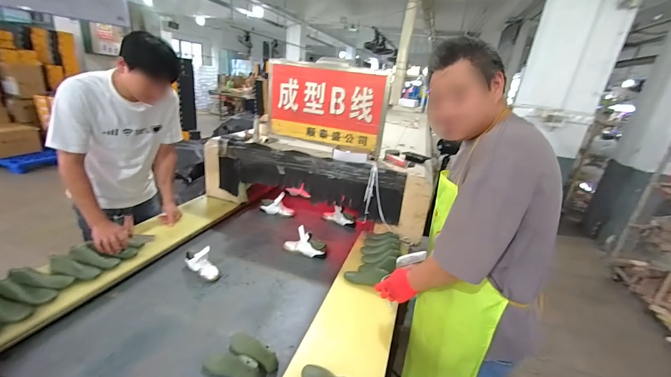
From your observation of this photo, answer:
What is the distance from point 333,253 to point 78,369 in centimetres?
101.4

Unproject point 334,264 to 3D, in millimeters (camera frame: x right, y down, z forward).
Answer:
(-3, 390, 1483)

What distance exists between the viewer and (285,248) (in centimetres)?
145.7

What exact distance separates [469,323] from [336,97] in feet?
4.07

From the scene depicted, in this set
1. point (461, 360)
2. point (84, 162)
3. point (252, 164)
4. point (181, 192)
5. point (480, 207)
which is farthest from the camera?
point (181, 192)

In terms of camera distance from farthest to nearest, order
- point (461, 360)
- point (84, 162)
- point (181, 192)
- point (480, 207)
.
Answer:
point (181, 192) → point (84, 162) → point (461, 360) → point (480, 207)

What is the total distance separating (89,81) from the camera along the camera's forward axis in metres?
1.06

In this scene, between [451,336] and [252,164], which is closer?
[451,336]

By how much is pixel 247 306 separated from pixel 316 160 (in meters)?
0.81

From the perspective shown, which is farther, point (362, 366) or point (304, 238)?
point (304, 238)

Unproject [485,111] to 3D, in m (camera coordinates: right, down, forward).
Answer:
(0.395, -0.203, 0.764)

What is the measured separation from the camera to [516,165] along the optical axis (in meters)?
0.61

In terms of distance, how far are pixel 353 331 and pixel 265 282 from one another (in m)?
0.46

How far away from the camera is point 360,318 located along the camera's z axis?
0.99m

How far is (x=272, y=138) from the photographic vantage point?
5.855ft

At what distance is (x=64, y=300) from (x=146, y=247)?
32.7 cm

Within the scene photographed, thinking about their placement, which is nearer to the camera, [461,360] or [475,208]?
[475,208]

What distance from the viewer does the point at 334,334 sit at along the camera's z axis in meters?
0.93

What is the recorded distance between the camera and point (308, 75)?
159.9 cm

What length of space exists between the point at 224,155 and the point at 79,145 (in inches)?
26.27

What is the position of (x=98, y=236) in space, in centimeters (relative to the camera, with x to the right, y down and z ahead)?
(-92.9, 18.7, 113.0)

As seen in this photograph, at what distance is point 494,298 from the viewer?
0.76 m

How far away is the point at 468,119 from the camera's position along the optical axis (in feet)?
2.56
